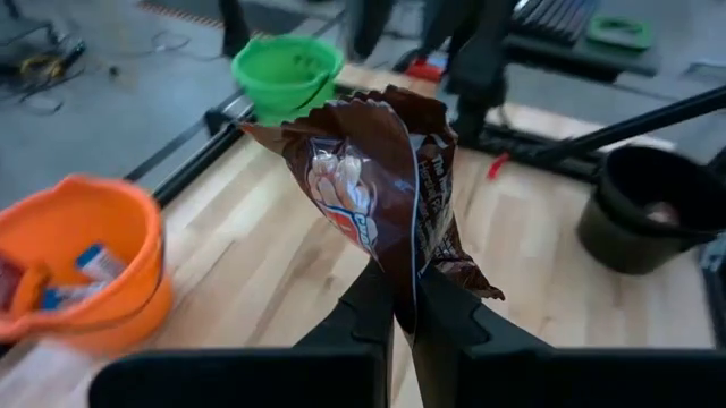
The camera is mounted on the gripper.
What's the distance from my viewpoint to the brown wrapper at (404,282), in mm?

About 86 mm from the camera.

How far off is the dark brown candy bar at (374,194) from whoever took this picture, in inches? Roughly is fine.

The camera is 3 in from the dark brown candy bar at (374,194).

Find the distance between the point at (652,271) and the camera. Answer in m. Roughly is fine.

The point at (652,271) sits about 0.48 m away.

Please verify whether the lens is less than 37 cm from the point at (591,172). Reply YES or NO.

NO

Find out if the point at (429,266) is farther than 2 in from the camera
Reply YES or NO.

YES

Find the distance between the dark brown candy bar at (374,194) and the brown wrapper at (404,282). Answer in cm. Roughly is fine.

Best guess: 2 cm.

